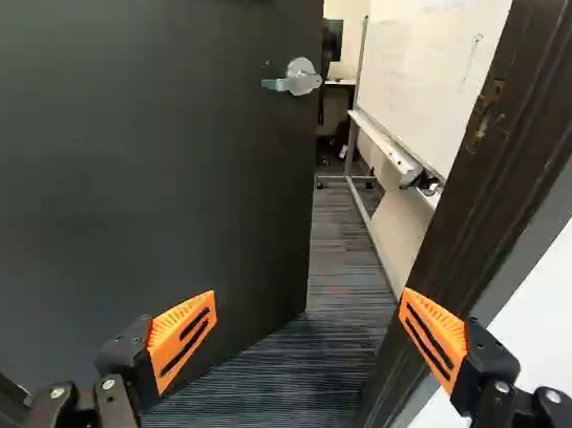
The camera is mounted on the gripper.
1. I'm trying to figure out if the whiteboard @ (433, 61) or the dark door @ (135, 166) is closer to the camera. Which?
I'd say the dark door.
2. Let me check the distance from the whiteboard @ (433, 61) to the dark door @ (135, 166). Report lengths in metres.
Around 1.043 meters, point to point.
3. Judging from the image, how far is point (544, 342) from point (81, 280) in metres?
approx 0.915 meters
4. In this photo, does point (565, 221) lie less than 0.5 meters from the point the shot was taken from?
Yes
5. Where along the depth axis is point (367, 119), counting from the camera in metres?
Looks like 1.722 meters.
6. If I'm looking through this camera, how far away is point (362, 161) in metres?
About 2.880 meters.
